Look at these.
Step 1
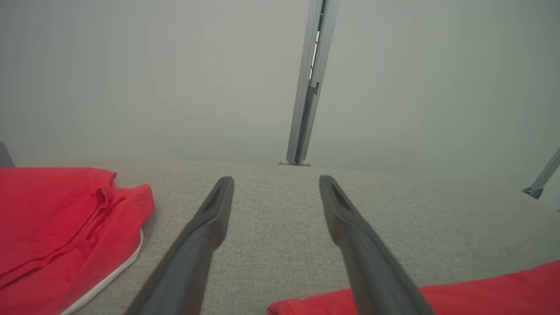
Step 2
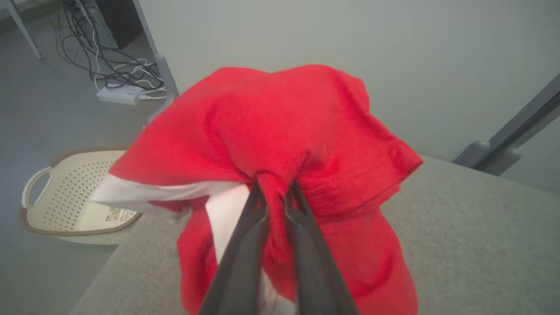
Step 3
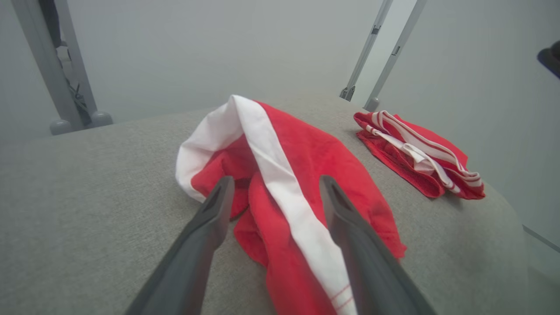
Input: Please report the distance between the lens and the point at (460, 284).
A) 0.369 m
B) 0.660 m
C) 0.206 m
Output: C
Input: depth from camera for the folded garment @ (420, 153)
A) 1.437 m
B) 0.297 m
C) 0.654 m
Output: B
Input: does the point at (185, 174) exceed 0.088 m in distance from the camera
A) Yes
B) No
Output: A
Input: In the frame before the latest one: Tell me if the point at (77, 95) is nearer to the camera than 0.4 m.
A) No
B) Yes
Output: A
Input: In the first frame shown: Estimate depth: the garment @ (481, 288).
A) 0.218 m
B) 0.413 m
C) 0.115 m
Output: A
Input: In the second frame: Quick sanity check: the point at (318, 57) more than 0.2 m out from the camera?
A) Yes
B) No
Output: A
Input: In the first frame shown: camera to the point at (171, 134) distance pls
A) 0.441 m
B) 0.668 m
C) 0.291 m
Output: B
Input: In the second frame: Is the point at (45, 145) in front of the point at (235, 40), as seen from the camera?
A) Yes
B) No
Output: B
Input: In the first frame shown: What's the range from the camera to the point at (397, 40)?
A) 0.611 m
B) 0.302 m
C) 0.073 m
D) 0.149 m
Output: A
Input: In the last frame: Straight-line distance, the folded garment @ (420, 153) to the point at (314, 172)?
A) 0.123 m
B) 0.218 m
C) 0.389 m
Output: B
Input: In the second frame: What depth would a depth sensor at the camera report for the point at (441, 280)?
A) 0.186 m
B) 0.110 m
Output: A
